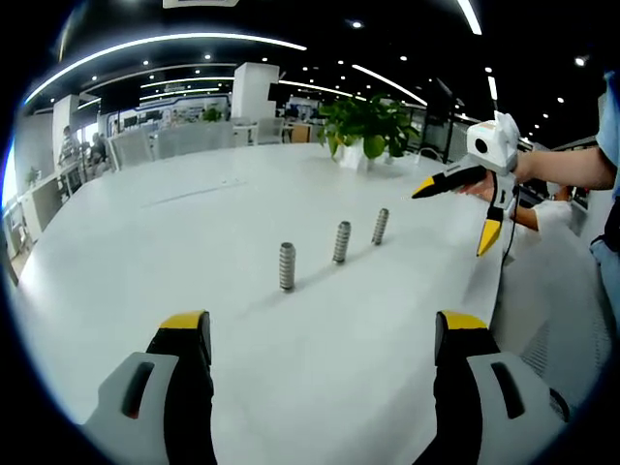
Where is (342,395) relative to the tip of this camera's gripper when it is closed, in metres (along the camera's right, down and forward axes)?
(0.016, 0.076, 0.005)

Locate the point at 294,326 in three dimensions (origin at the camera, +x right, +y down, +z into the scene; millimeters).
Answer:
(-23, 96, 178)

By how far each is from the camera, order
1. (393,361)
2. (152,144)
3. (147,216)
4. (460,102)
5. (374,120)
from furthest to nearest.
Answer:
(460,102)
(152,144)
(374,120)
(147,216)
(393,361)

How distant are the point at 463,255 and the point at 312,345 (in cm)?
31.2

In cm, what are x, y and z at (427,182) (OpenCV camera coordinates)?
(18.6, -7.4, 30.8)

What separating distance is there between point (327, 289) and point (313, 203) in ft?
0.770

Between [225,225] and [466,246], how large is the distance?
0.457 metres

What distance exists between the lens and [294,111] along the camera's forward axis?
5.261 meters

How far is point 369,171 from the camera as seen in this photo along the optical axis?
29.00 inches

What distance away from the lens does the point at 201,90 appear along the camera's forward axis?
13.684 feet

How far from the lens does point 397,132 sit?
2.054 feet

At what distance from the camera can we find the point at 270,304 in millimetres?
199

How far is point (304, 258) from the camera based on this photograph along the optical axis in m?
0.271

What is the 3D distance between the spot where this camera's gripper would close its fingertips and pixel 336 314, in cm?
8.8

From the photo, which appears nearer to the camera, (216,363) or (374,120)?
(216,363)

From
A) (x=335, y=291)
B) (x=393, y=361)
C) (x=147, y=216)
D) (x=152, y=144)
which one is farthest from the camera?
(x=152, y=144)

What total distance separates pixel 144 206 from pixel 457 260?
0.655m

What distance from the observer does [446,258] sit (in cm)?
29.5

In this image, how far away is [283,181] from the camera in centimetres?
54.2

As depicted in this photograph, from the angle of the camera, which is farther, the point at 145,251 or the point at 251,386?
the point at 145,251

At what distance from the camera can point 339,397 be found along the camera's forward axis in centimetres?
11.9

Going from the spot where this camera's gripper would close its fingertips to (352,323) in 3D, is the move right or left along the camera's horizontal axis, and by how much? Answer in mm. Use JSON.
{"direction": "right", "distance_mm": 30}

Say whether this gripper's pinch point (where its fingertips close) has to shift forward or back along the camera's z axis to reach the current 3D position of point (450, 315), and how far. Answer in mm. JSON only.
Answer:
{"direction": "back", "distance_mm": 31}

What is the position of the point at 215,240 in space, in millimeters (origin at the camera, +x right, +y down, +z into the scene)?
(-155, 22, 282)

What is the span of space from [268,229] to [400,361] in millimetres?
266

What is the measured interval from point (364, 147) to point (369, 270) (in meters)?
0.487

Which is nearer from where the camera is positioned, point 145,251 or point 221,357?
point 221,357
